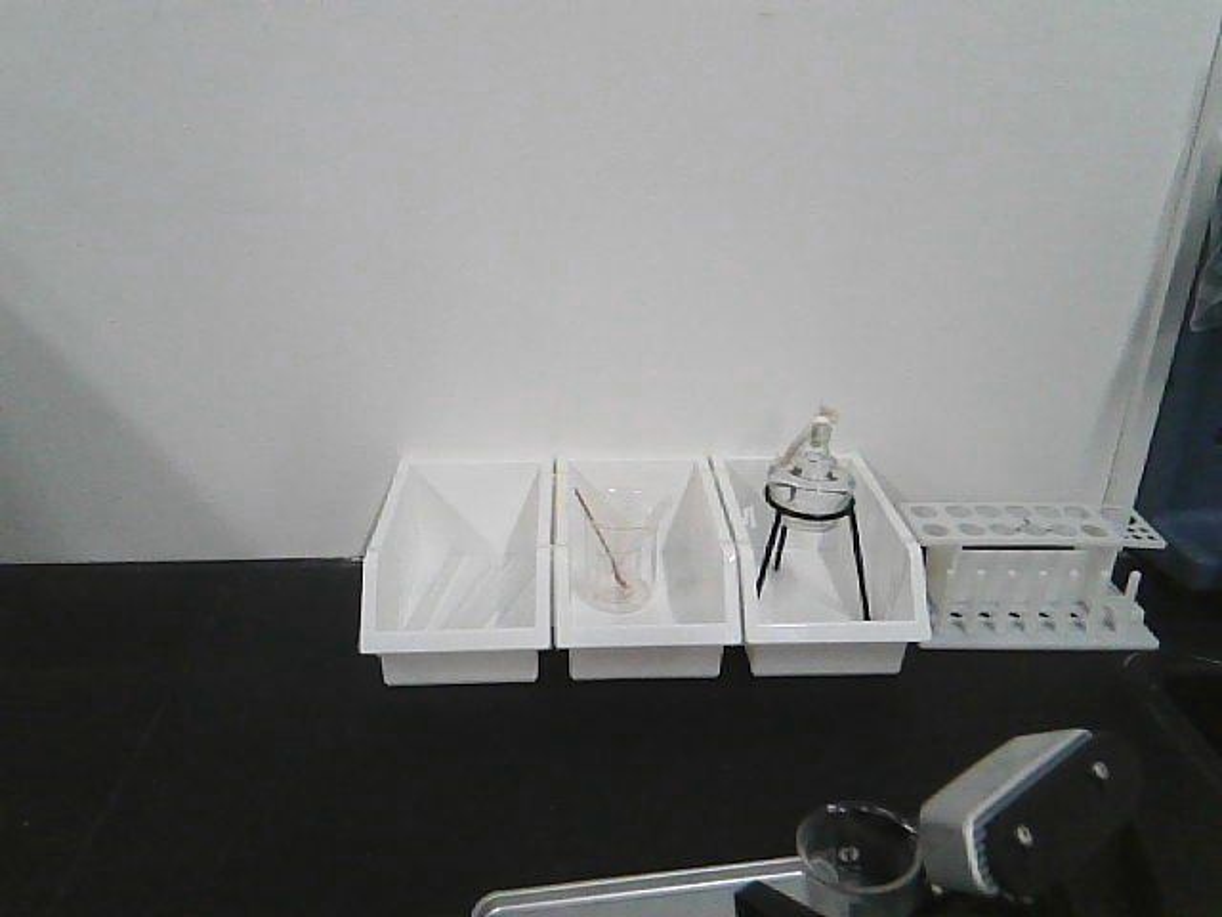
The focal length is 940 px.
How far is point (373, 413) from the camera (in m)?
0.925
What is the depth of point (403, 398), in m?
0.921
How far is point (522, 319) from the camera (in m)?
0.899
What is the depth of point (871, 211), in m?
0.868
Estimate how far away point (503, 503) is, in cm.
96.1
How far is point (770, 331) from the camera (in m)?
0.907
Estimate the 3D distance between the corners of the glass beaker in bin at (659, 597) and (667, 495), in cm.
10.5
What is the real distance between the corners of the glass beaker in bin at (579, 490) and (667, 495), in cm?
9.1
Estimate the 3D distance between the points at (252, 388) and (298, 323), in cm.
8.4
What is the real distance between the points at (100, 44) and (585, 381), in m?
0.504
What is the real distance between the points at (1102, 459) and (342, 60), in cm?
83.3
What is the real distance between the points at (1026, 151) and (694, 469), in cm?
42.3
